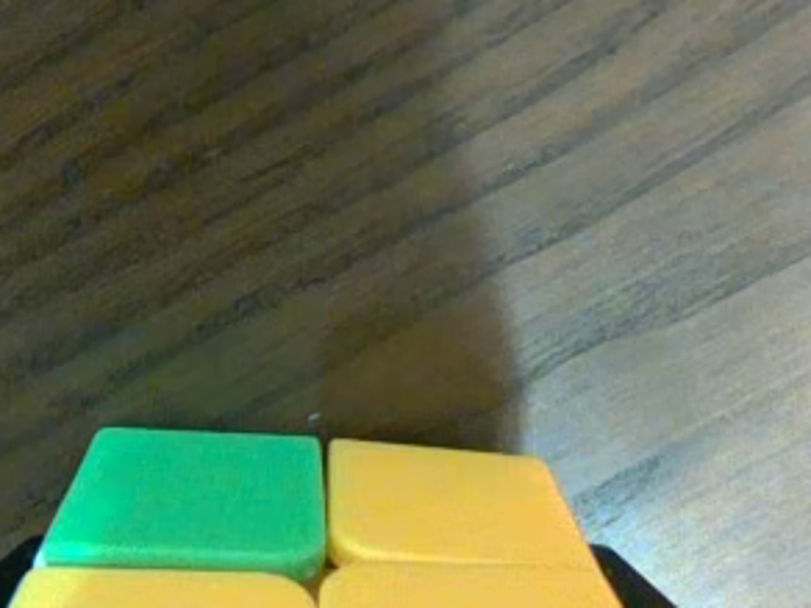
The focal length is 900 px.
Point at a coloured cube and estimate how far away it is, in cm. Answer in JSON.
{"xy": [193, 498], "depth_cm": 8.1}
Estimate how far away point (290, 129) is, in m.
0.09
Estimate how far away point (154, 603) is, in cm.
6.8
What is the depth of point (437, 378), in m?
0.10
